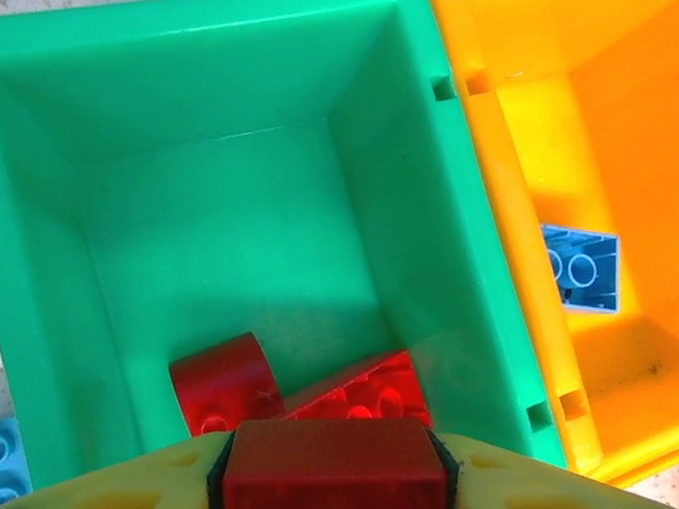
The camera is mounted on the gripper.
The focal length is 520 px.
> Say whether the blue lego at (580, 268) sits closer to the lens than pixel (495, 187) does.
No.
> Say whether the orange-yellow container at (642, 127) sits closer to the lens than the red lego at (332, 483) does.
No.
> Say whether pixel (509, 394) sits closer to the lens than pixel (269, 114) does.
Yes.
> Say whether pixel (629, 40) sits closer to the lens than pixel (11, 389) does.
No.
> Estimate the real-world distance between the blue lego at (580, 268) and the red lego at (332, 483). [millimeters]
172
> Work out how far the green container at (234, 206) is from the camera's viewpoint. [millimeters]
194
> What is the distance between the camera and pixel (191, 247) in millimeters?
188
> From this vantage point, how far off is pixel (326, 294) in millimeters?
198
